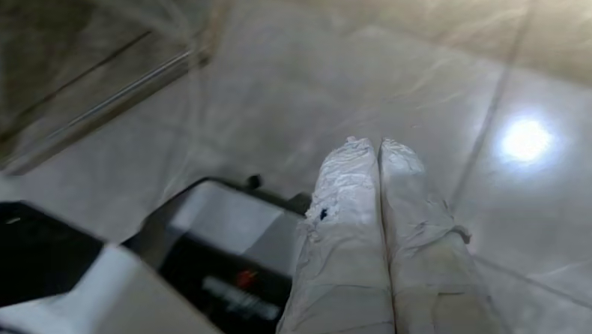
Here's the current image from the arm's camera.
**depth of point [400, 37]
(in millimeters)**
~907 mm.

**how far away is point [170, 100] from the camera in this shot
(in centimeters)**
~107.3 cm.

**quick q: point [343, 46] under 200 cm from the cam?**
Yes.

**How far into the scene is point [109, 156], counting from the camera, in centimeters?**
~113.0 cm.

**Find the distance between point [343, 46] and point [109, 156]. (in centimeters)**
~57.7 cm.

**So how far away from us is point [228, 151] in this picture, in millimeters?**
~1025 mm.

